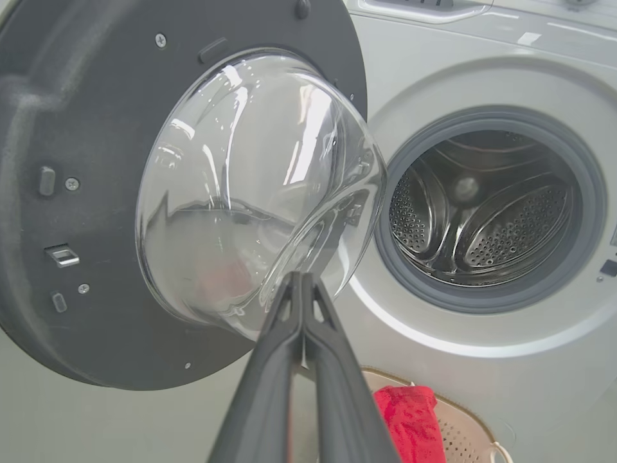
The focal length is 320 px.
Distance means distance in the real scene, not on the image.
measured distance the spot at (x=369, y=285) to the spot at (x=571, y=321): 0.324 m
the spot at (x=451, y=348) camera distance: 0.575 m
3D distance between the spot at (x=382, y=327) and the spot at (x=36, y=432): 0.583 m
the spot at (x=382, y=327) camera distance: 0.616 m
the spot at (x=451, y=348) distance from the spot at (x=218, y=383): 0.443 m
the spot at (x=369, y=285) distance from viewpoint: 0.608 m
